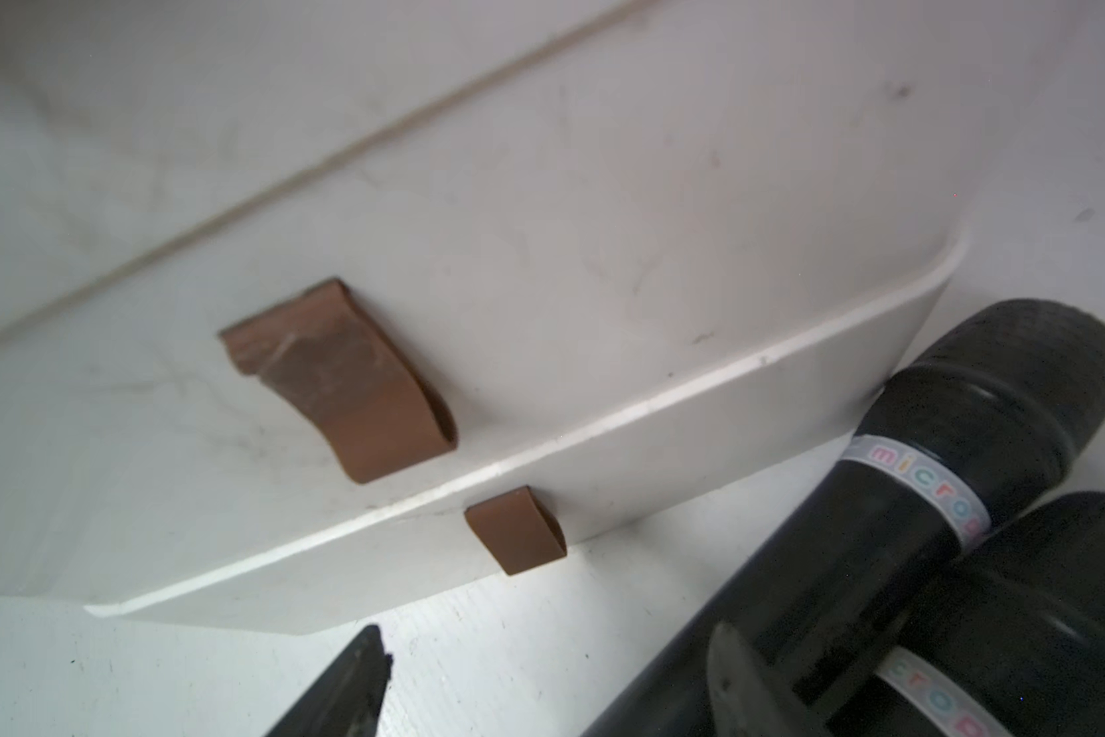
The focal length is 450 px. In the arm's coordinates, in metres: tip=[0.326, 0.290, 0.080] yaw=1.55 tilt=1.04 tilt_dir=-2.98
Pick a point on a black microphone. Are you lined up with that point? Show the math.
Black microphone: at (975, 429)
Spot straight below the gripper: (600, 667)
Offset right in the picture ≈ 0.103 m
Offset up in the picture ≈ 0.044 m
Picture right, in the arm's axes = (cos(yaw), sin(yaw)) = (cos(1.55), sin(1.55)) = (0.021, 1.000)
Picture up, in the arm's axes = (-sin(yaw), cos(yaw)) = (-1.000, 0.021)
Move = offset right * picture right + offset up * picture up = 0.103 * (0.021, 1.000) + 0.044 * (-1.000, 0.021) = (-0.042, 0.104) m
Goal = tip + move = (0.326, 0.290) + (-0.042, 0.104) = (0.284, 0.394) m
Distance to move = sqrt((-0.042)^2 + 0.104^2) = 0.112 m
Lined up (within 0.02 m)? 0.112 >= 0.02, so no
